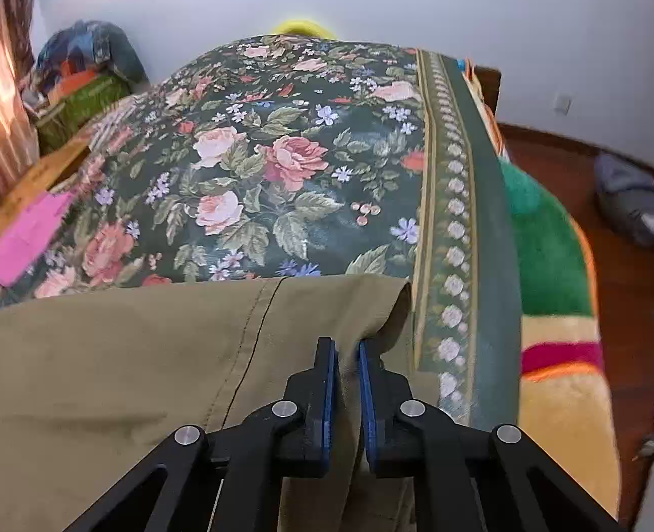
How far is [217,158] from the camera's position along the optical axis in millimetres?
225

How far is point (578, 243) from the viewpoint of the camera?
19.3cm

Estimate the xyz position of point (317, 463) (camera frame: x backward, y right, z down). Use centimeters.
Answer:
(-6.1, -0.3, 4.5)

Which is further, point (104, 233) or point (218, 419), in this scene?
point (104, 233)

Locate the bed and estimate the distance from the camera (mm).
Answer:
[301,151], 227 mm

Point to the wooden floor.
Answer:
[619, 252]

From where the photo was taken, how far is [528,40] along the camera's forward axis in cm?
86.8

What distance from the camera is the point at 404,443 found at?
0.066 m

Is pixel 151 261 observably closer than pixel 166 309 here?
No

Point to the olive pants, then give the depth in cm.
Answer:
(99, 368), 11.9 cm

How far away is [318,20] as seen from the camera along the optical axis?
103.5 centimetres

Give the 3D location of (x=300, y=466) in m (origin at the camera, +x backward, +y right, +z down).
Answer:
(-0.062, -0.007, 0.047)

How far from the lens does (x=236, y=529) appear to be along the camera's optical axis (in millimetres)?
38

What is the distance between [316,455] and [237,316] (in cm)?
7.5

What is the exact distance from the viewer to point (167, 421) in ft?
0.346

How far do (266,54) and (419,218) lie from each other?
1.634ft

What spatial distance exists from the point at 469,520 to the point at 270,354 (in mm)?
89

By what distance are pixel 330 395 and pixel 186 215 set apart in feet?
0.563

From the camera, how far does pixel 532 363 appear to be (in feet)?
0.499
